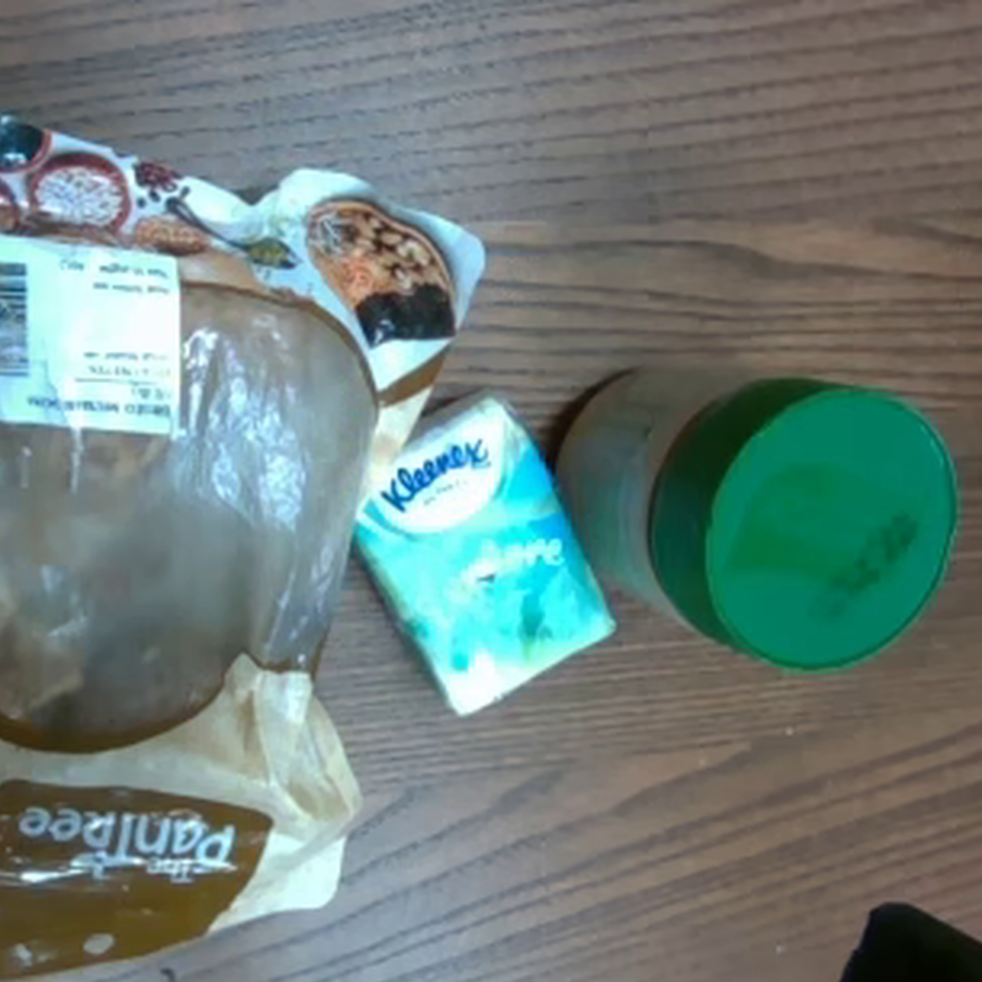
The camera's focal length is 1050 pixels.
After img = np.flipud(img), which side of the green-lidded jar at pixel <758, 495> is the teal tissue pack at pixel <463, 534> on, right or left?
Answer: Left.
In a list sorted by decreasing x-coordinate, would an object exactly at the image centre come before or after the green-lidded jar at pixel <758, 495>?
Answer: After.
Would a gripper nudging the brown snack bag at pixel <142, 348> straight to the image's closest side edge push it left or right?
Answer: Left.
